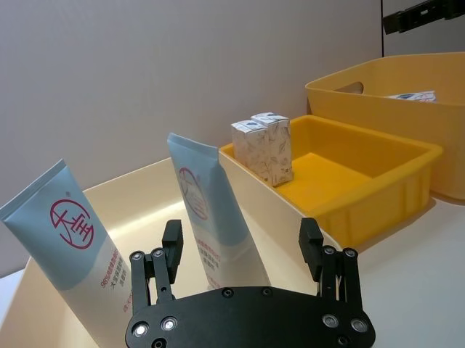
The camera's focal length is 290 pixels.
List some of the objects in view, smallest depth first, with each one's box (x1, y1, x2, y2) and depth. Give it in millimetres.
- blue white squeeze tube: [168, 133, 270, 288]; 180 mm
- blue white squeeze tube: [0, 160, 132, 348]; 181 mm
- white plastic packet: [388, 91, 437, 102]; 340 mm
- yellow plastic bin: [306, 53, 465, 199]; 373 mm
- small patterned box: [231, 120, 271, 182]; 385 mm
- yellow plastic bin: [270, 115, 442, 246]; 395 mm
- small patterned box: [251, 112, 294, 186]; 400 mm
- cream plastic bin: [0, 154, 316, 348]; 443 mm

